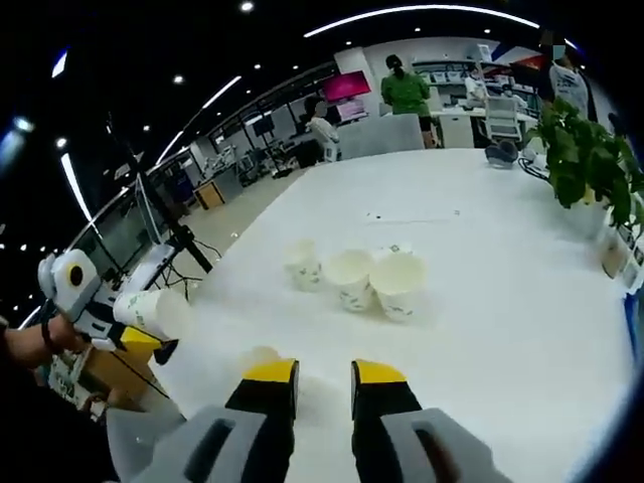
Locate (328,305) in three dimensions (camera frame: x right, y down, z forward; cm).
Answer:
(1.0, 8.4, 36.6)

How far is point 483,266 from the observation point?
0.296 m

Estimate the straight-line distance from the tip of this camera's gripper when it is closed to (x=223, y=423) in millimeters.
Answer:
90

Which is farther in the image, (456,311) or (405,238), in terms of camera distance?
(405,238)

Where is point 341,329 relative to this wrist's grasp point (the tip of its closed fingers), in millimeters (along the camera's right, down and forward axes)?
(18, 58, 191)

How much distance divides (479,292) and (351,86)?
2667 mm

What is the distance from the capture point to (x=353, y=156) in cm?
101.2

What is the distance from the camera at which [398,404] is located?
6.3 centimetres

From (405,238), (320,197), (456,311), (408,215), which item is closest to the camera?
(456,311)

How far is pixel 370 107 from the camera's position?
10.551 feet

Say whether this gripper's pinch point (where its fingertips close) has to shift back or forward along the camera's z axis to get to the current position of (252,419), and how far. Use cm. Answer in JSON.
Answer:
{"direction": "back", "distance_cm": 7.2}

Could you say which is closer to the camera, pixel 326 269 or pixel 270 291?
pixel 326 269

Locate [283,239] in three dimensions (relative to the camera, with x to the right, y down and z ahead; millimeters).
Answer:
(-116, -52, 607)

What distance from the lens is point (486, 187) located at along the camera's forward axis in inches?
18.06

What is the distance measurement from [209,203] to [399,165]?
4.648 m

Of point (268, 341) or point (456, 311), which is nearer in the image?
point (456, 311)

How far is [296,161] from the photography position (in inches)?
154.64

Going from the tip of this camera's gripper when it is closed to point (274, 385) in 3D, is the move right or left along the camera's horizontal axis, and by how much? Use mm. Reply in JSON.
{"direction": "left", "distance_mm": 33}

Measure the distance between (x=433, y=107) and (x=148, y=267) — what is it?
2841mm

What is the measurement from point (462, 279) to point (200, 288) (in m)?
0.681

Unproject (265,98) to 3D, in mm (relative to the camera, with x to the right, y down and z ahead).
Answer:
(-1352, -3732, 3758)

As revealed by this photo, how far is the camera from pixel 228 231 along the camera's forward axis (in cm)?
283.6

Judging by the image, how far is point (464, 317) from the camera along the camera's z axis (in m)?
0.250

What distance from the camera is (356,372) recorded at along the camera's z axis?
94mm

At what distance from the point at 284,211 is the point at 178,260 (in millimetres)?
3089

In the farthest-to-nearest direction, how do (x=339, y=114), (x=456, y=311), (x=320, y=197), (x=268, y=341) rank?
1. (x=339, y=114)
2. (x=320, y=197)
3. (x=268, y=341)
4. (x=456, y=311)

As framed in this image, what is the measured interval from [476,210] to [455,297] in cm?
27.3
